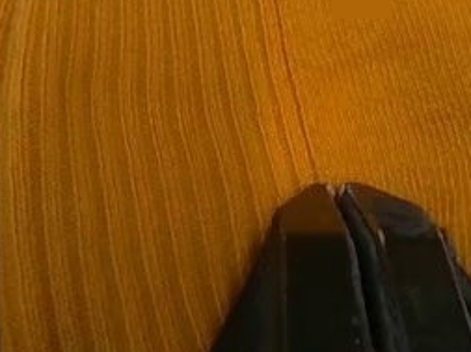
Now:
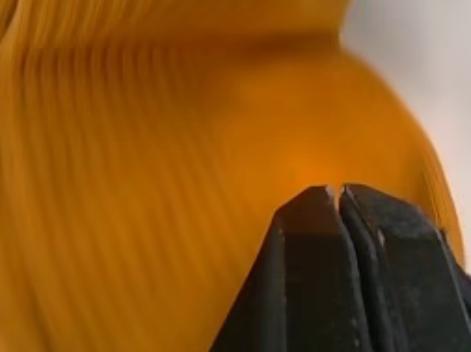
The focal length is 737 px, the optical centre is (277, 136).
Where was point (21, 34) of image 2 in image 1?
moved
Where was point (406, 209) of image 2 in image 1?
on the gripper
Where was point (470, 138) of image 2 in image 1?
out of view
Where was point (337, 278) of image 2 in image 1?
on the gripper
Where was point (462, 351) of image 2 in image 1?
on the gripper
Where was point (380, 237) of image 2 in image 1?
on the gripper
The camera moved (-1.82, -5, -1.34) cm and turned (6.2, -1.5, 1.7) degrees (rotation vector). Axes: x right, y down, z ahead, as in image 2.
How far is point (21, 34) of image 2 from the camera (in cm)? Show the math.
In image 1: it moved, so can't triangulate
Estimated depth ~ 9.7 cm
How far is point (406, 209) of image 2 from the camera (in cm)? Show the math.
In image 1: it moves with the camera, so can't triangulate
Estimated depth ~ 8.1 cm
